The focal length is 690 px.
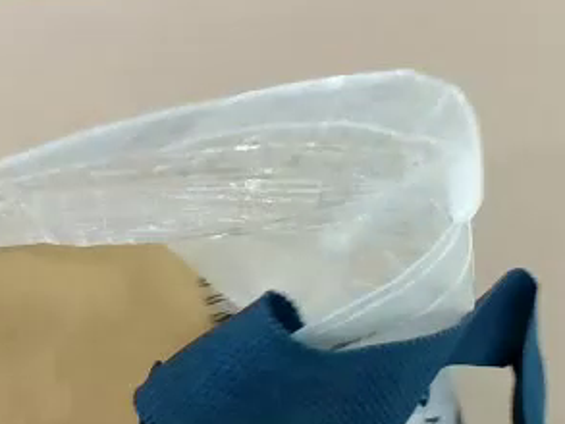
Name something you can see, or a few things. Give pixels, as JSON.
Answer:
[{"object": "translucent whitish plastic shopping bag", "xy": [197, 211]}, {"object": "dark navy strap handle", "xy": [311, 378]}]

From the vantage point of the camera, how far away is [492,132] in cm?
37.1

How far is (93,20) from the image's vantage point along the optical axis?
0.333 meters

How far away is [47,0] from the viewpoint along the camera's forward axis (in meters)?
0.329

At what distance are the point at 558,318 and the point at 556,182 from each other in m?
0.078

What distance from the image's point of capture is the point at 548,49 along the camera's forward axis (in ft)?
1.305

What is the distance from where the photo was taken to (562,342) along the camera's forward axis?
13.80 inches

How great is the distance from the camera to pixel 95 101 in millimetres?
322

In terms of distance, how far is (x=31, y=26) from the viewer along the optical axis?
32.4 cm

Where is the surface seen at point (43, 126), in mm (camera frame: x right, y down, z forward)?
(-112, -42, 313)

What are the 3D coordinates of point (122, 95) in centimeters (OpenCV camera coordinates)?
(-7.7, -5.7, 32.6)

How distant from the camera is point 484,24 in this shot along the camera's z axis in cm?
39.0

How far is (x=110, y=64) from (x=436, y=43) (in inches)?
6.96
